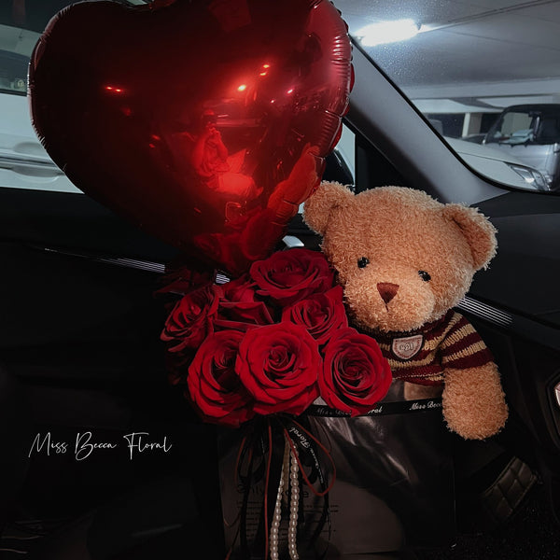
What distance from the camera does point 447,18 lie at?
9578 mm

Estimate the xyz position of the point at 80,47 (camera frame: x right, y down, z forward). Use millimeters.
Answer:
(-256, -299, 741)

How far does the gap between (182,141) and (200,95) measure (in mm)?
58

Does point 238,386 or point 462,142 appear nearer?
point 238,386

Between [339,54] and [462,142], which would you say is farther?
[462,142]

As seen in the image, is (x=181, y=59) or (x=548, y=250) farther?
(x=548, y=250)

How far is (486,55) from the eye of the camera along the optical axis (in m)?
11.9

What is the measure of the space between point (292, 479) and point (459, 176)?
75cm

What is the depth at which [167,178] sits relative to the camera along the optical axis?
730 mm

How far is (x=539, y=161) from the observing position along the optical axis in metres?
1.54

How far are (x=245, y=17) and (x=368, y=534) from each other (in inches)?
28.8

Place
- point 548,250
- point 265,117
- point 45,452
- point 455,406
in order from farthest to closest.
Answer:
point 45,452 > point 548,250 > point 455,406 > point 265,117

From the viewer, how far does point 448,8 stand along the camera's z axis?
29.0 ft

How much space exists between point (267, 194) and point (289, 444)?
1.11 feet

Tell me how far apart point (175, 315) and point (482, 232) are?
0.44 meters

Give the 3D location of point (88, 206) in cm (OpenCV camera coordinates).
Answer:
(-47, -18, 141)

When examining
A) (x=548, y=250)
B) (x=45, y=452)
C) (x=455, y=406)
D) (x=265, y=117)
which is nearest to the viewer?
(x=265, y=117)

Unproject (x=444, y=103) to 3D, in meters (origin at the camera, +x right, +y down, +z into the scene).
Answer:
(3.99, -4.29, 13.98)

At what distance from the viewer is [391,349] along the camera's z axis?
2.74 feet

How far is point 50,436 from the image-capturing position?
125 cm

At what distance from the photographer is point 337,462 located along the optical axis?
83cm

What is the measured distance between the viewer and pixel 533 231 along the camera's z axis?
111 cm

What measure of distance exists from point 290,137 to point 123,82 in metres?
0.22
